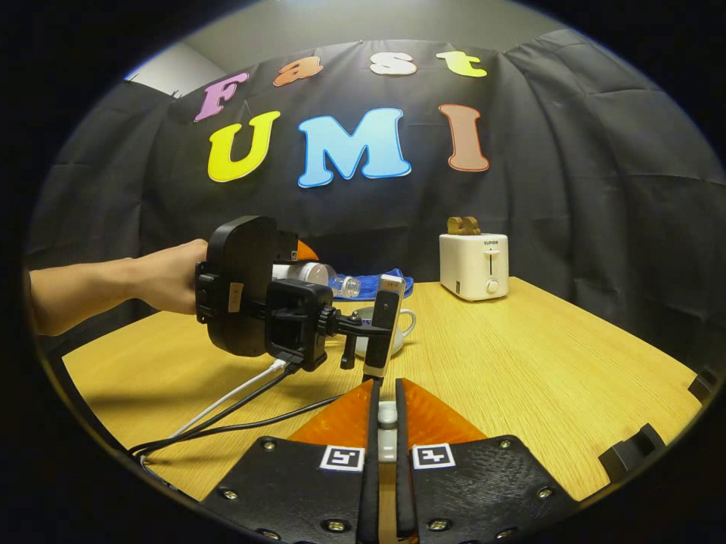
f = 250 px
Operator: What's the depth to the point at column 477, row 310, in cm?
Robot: 44.9
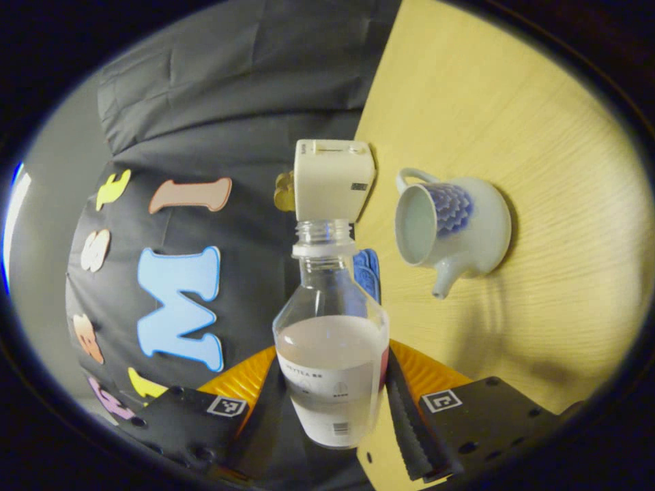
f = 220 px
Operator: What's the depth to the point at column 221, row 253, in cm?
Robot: 56.4
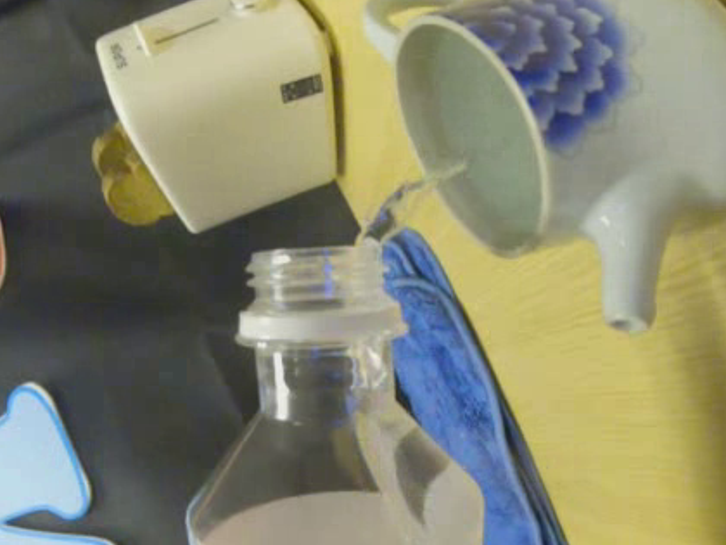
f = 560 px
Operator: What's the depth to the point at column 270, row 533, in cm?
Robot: 9.0
